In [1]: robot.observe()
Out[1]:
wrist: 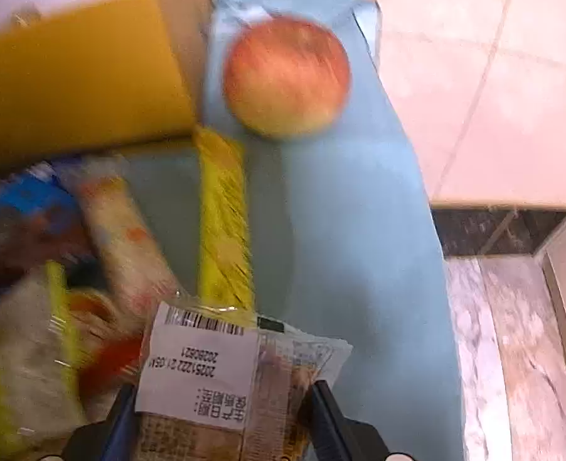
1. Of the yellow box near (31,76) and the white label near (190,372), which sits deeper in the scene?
yellow box
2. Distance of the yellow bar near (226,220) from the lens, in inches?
7.5
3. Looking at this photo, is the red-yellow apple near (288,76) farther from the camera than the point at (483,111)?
No.
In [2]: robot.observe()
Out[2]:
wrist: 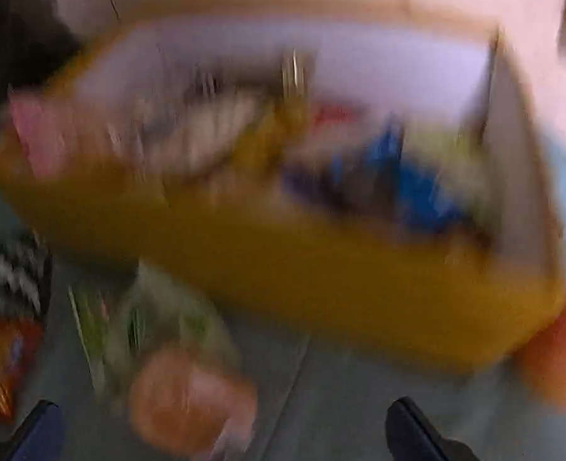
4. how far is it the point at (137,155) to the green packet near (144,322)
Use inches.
4.7
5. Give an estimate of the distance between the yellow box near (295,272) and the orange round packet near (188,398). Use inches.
3.1
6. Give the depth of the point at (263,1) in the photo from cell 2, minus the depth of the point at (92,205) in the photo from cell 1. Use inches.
3.4
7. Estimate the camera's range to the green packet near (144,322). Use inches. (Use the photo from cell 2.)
8.4
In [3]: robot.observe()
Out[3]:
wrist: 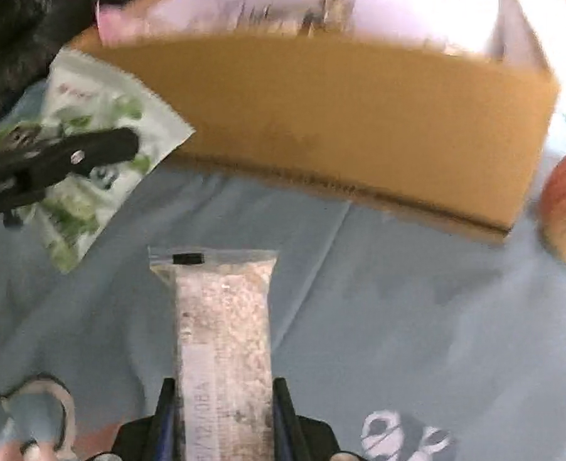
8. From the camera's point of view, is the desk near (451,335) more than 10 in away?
No.
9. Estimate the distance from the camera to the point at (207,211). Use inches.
10.8
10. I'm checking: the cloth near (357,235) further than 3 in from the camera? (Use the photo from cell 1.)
Yes.
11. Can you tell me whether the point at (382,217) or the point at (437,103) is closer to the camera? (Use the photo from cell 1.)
point at (382,217)
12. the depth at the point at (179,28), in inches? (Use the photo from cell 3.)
13.2
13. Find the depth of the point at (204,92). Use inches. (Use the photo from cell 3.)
8.5
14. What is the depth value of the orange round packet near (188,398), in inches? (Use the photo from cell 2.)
6.6
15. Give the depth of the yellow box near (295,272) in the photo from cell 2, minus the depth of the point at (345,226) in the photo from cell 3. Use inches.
-3.1
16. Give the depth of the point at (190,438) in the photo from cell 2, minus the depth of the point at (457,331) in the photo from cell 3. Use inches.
-1.3
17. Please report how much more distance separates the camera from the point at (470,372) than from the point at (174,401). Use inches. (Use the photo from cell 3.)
3.1
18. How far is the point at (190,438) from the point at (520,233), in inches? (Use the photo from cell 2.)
7.8
